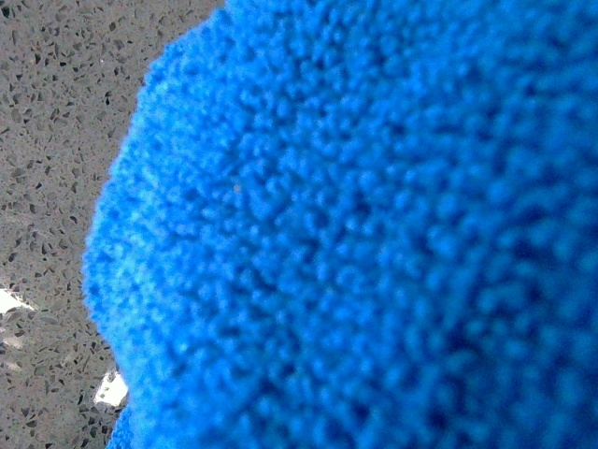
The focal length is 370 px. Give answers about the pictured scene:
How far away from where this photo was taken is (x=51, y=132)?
118 millimetres

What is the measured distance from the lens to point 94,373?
0.390 ft

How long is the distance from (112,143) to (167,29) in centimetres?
4.1

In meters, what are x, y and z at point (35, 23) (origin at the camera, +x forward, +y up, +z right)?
(0.118, 0.066, -0.084)

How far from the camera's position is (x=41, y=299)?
11.8 cm

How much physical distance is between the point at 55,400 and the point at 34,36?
11.7 centimetres

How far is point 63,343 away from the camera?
118 mm

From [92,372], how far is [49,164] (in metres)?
0.068

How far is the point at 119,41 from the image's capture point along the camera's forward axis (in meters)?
0.119

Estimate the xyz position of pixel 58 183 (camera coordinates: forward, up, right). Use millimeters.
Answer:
(118, 14, -77)

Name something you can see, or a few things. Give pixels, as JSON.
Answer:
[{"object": "towel", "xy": [374, 234]}]

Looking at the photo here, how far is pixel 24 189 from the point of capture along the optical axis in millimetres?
118

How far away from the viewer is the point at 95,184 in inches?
4.66

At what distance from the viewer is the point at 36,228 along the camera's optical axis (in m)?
0.118

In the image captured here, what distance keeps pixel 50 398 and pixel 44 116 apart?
0.090 metres
